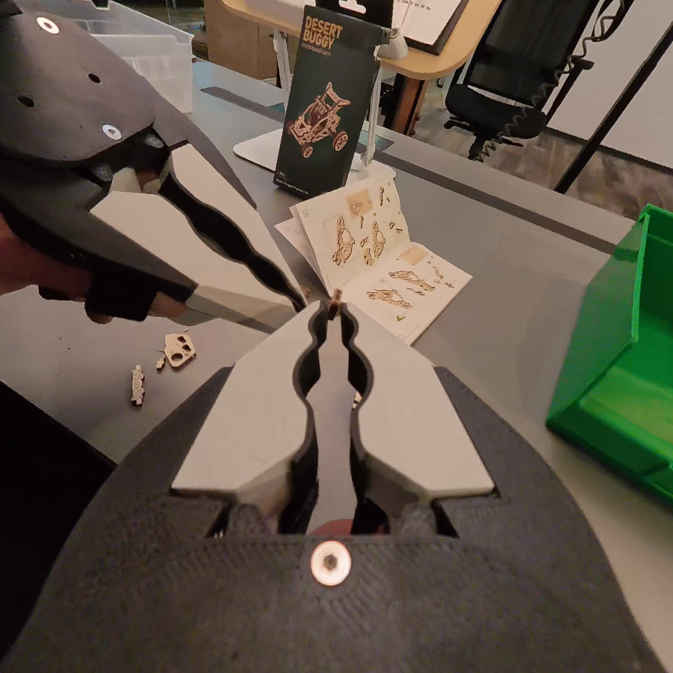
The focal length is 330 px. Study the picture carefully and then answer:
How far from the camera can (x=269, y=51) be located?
2902 millimetres

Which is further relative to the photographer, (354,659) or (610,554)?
(610,554)

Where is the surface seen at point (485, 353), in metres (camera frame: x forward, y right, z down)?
(0.313, 0.142, 0.016)

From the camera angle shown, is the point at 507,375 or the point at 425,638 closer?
the point at 425,638

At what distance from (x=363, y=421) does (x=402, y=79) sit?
7.414 feet

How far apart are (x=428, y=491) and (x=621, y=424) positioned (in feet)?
0.76

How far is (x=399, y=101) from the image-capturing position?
186.6 cm

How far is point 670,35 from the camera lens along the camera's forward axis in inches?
51.65

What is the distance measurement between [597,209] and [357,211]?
538 mm

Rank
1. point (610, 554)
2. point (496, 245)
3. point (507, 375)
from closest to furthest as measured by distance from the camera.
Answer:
point (610, 554) < point (507, 375) < point (496, 245)

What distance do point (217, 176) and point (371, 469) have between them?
14.7 centimetres

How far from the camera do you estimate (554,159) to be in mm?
3113

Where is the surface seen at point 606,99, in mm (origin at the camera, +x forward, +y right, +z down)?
(3268, 2675, -2353)

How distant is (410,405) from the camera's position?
0.271ft

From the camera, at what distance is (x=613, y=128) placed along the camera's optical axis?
11.168ft

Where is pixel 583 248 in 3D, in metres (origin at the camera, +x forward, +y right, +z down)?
(0.495, 0.371, -0.133)

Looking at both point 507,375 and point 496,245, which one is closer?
point 507,375

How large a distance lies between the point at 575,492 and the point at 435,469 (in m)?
0.24

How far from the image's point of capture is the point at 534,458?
7.0 cm

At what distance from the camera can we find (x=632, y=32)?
291.3 centimetres

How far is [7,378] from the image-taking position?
0.22 m

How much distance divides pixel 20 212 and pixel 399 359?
0.393 ft

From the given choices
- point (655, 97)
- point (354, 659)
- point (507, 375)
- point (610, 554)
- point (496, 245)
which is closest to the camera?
point (354, 659)
